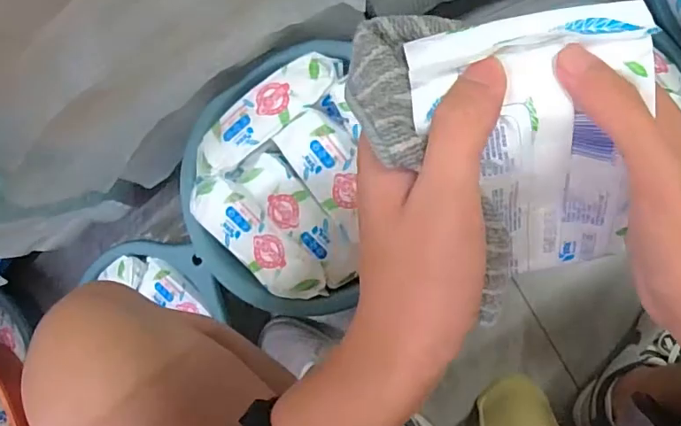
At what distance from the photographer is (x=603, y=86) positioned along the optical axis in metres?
0.190

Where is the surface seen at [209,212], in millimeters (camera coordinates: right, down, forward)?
(-133, -4, 539)

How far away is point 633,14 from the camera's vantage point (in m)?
0.195

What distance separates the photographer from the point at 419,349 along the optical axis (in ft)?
0.698

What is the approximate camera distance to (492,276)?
0.847 feet

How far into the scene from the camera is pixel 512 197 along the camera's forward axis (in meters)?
0.242

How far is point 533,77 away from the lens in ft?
0.669

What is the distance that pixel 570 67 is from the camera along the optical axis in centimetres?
19.5

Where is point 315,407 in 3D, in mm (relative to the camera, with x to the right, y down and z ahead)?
(-13, 80, 221)

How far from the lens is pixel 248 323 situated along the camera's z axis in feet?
2.290

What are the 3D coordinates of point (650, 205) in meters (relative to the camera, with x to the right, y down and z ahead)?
(0.119, -0.006, 0.188)

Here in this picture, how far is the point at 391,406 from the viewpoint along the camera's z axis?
0.222 m
